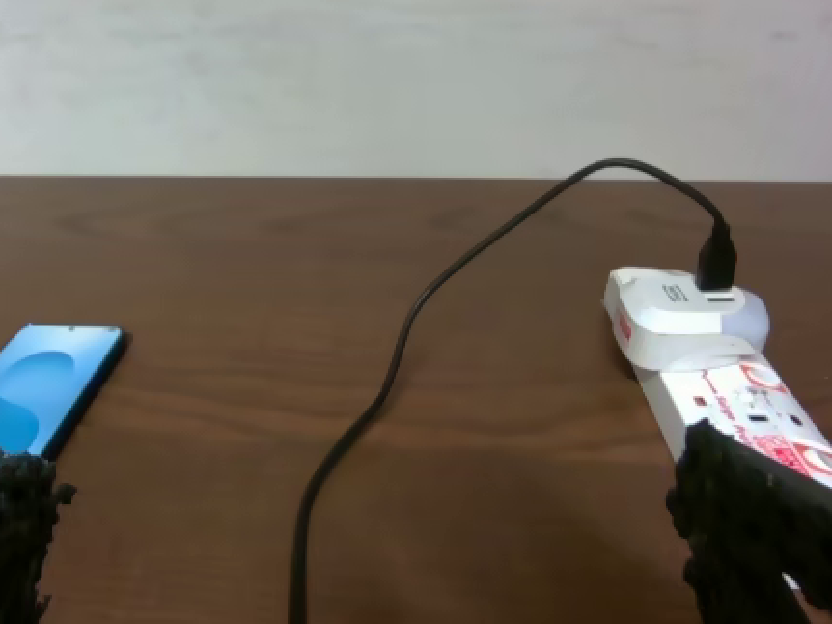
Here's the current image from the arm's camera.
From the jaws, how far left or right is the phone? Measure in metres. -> 0.180 to the left
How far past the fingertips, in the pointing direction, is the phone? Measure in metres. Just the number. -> 0.205
